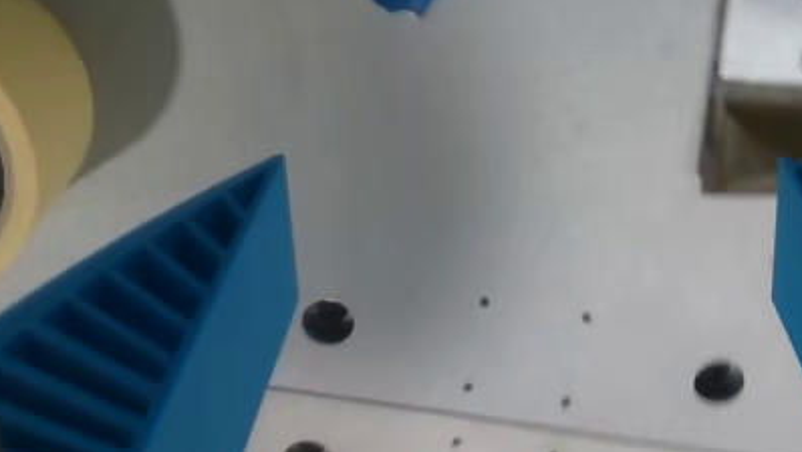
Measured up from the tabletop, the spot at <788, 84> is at 0 centimetres.
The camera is 36 centimetres above the tabletop.
